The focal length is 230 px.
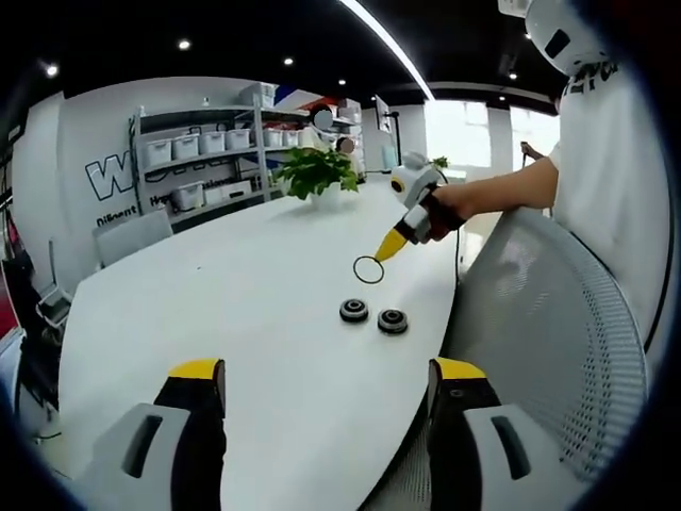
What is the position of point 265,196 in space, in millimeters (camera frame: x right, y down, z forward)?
(-892, -790, 2650)

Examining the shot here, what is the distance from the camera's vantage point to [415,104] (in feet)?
14.75

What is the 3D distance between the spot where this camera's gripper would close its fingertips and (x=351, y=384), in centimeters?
14.1

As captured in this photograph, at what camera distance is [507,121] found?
11.288 ft

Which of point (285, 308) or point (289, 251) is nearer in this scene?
point (285, 308)

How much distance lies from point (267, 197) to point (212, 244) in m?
2.09

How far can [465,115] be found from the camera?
12.985 feet

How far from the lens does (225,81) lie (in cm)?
222.4

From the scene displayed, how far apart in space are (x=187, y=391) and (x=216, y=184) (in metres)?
3.09

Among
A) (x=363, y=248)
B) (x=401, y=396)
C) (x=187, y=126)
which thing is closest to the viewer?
(x=401, y=396)

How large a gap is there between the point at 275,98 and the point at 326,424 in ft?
13.64

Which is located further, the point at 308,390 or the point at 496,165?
the point at 496,165

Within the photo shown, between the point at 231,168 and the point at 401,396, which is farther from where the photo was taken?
the point at 231,168

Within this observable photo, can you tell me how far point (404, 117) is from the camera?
15.706 feet

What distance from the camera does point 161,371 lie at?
0.750 ft

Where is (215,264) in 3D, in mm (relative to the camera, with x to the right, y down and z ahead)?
(-342, 14, 571)

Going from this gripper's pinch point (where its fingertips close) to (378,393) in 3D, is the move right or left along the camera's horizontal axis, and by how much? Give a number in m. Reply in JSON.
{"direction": "right", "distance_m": 0.042}

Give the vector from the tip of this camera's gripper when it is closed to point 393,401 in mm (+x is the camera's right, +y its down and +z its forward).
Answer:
(57, 93, 84)

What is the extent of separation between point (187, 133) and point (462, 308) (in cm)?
309.0

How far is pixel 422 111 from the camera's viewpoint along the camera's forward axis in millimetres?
4480

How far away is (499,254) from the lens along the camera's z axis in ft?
0.94

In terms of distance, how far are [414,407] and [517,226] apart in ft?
0.96

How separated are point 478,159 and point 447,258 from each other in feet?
17.78

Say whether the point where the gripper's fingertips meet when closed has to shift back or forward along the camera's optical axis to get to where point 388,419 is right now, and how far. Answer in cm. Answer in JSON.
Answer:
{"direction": "forward", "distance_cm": 6.4}

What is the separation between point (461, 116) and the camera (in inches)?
158.69

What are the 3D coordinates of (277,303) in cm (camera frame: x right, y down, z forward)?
(-10.5, 7.9, 38.5)

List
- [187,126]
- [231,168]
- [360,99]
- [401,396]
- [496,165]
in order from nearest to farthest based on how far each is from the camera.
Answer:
[401,396]
[187,126]
[231,168]
[496,165]
[360,99]
